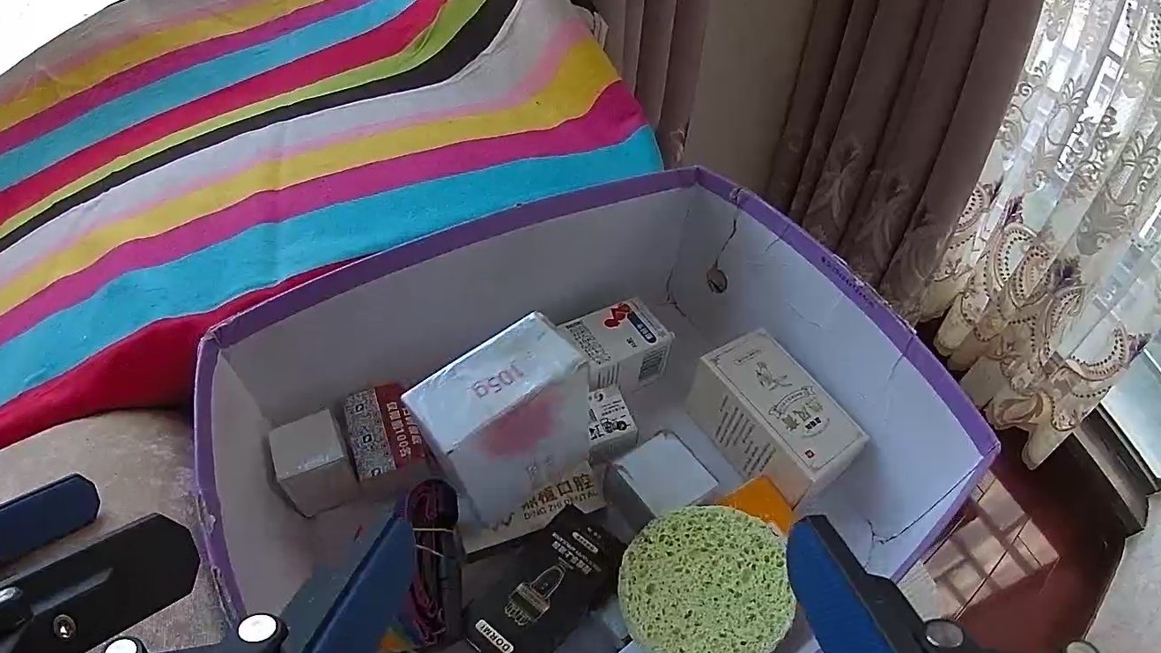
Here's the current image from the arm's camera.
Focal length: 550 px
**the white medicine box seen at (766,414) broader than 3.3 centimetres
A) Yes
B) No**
A

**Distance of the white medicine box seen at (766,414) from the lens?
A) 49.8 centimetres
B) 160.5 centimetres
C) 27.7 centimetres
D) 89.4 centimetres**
C

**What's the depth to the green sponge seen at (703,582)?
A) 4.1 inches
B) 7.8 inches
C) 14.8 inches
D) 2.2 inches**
B

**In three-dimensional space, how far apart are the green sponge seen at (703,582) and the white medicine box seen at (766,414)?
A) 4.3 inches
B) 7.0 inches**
A

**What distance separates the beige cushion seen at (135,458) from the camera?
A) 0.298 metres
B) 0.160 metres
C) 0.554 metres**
B

